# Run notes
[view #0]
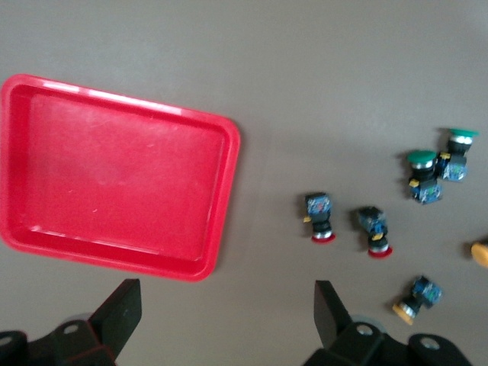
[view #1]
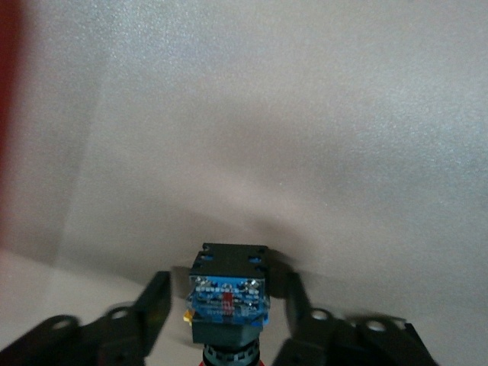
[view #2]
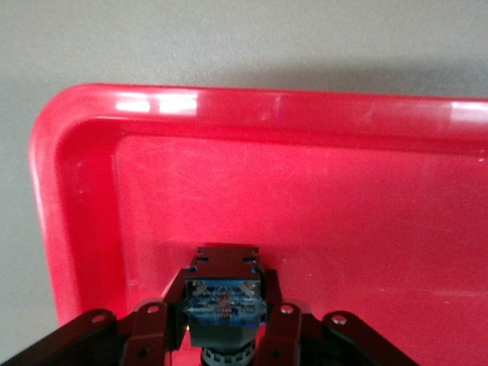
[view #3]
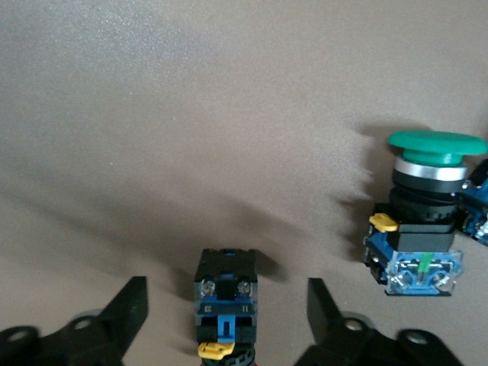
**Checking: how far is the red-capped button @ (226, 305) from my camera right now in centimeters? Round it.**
approximately 14cm

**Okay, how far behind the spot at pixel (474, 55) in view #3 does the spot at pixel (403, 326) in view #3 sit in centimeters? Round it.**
approximately 4cm

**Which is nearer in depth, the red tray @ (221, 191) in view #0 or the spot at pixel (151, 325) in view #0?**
the red tray @ (221, 191) in view #0

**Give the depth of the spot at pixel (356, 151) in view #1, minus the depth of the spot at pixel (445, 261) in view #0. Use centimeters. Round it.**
-38cm

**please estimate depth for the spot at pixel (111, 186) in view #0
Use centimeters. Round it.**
approximately 46cm

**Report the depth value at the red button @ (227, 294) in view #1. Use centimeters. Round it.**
approximately 13cm

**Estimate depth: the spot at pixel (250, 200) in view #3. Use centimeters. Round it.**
approximately 16cm

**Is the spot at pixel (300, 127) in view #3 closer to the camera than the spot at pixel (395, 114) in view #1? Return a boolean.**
false

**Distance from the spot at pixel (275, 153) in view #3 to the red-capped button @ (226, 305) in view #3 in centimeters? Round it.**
approximately 8cm

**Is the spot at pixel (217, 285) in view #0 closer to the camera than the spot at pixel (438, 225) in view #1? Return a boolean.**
false

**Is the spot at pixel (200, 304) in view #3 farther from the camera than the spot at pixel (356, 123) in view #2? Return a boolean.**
true

